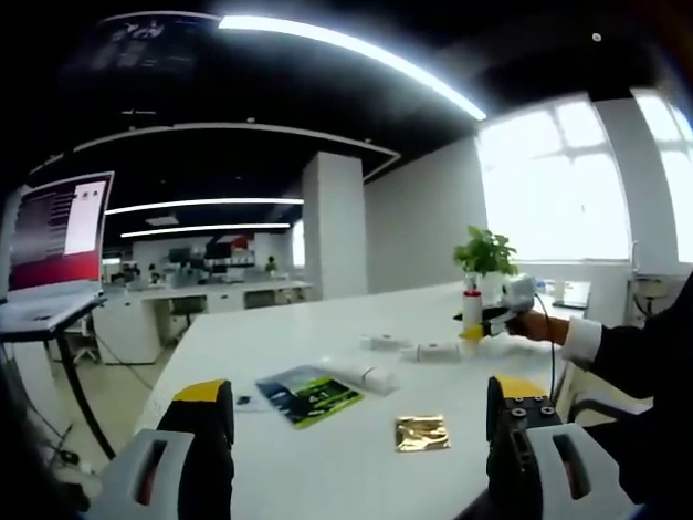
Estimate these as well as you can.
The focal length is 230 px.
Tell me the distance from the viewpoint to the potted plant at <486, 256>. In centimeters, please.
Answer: About 102.4 cm
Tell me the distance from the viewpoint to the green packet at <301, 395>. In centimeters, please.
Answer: About 31.4 cm
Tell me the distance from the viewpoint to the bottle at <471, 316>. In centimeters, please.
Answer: About 42.6 cm
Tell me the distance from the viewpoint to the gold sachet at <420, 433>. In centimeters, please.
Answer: About 20.8 cm
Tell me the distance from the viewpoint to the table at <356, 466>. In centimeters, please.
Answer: About 16.7 cm
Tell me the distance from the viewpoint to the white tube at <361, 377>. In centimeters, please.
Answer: About 33.4 cm
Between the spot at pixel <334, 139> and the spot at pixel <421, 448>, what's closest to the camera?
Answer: The spot at pixel <421, 448>
